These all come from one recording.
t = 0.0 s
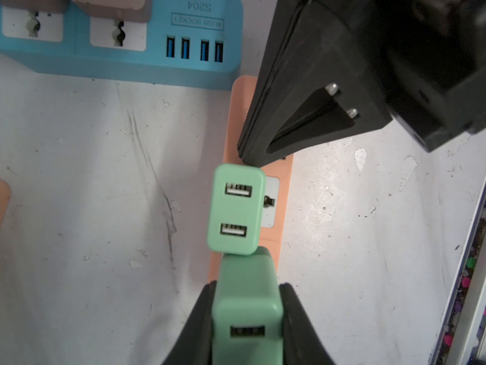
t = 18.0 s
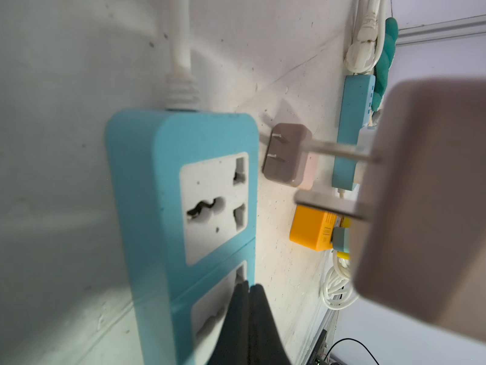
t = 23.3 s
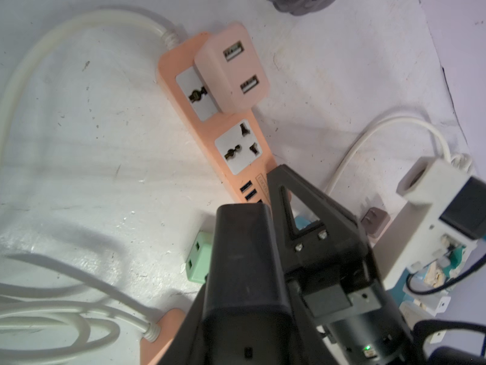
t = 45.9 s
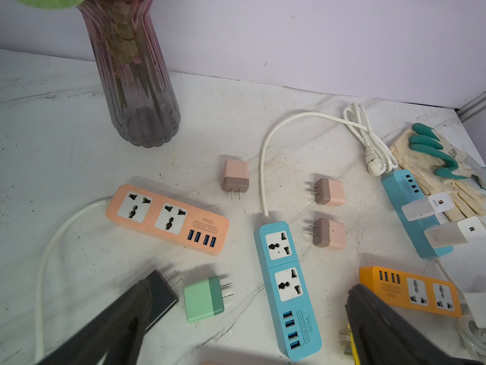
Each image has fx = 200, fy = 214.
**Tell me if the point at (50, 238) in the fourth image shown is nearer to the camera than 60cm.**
Yes.

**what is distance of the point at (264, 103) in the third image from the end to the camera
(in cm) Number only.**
14.1

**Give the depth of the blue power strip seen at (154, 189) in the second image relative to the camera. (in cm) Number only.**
5.8

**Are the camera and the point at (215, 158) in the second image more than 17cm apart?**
No.

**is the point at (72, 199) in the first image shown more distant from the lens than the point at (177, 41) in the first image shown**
Yes.

